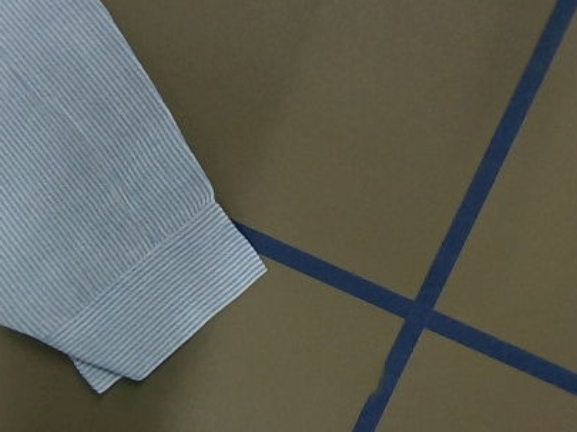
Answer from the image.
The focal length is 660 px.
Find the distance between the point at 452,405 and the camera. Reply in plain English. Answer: Around 33.4 cm.
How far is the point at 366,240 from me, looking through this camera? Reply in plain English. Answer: Around 32.5 cm.
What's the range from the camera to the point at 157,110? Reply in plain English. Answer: That's 31.5 cm.
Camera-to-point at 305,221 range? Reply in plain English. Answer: It's about 32.3 cm away.
